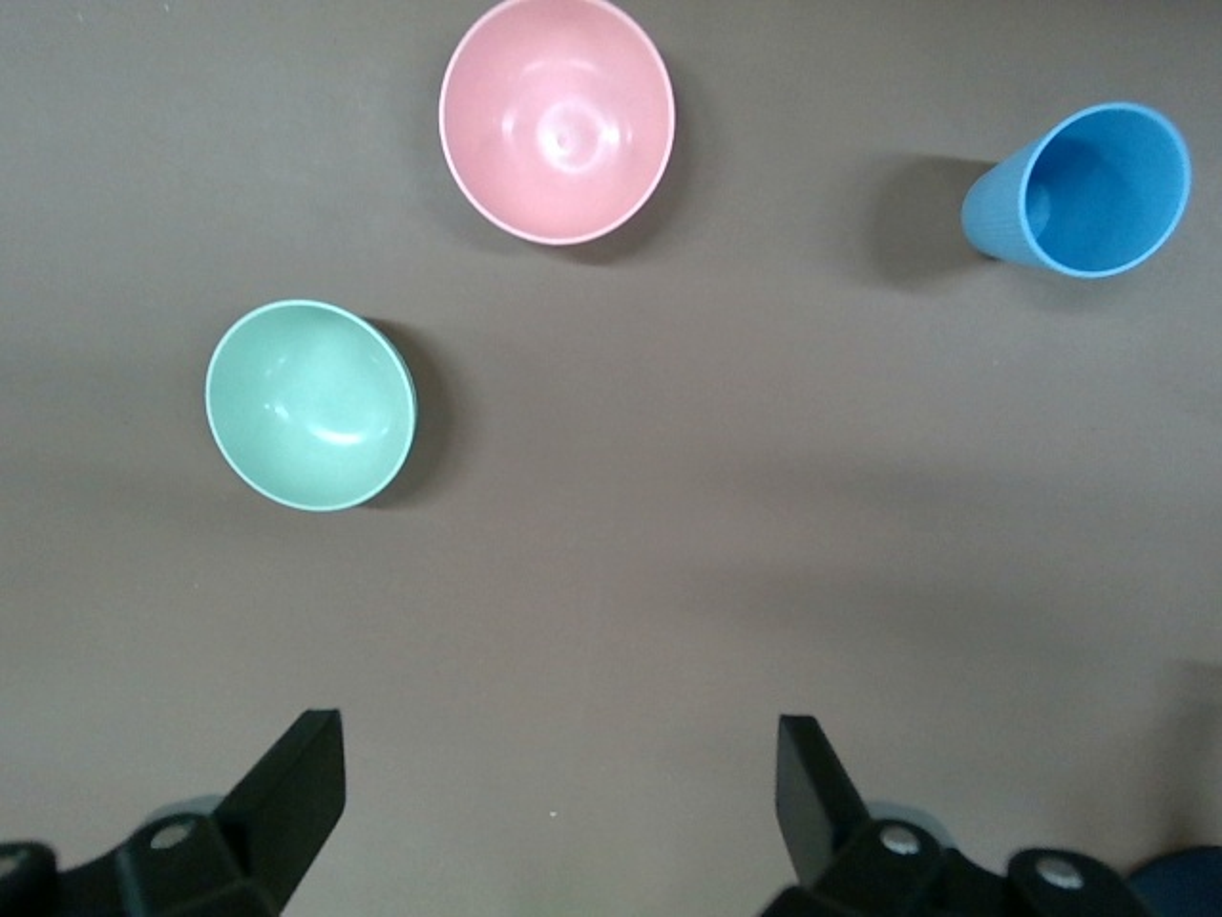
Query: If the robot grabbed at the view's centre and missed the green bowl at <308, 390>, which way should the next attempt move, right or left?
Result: Left.
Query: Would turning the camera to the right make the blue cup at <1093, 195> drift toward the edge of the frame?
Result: No.
